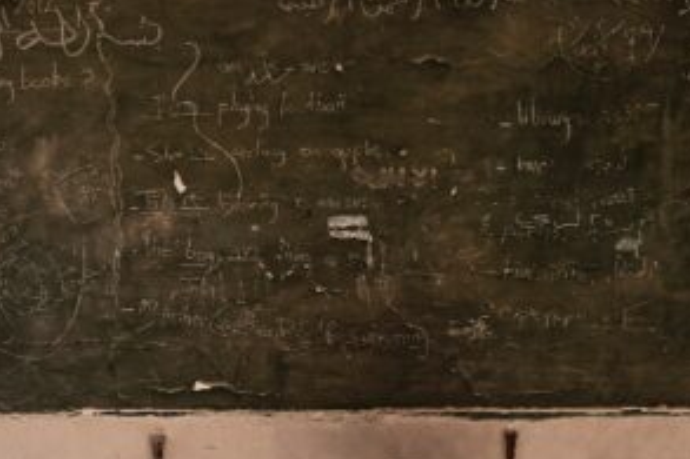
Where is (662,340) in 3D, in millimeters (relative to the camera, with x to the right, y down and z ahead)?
(1223, 426, 4890)

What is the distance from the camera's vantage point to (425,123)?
4907 millimetres

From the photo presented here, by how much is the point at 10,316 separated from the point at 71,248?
1.15 ft

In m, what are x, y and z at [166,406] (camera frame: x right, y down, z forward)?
(-0.69, 0.68, 4.88)

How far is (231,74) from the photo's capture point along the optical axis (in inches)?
193

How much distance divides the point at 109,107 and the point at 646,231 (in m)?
2.10

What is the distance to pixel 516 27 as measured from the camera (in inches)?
194

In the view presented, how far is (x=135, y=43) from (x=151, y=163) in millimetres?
454

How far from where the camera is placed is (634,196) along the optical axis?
16.1 feet

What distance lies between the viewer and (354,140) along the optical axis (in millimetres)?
4903

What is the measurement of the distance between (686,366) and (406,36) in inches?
65.2

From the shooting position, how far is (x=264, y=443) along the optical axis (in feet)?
16.0

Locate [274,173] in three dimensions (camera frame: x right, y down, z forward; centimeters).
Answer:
(-27, -21, 490)

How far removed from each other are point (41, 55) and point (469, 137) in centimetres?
165

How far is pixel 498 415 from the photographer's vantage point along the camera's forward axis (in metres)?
4.89

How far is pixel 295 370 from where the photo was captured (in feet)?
16.0

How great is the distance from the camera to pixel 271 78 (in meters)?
4.91

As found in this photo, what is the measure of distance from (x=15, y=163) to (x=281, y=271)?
1.09m
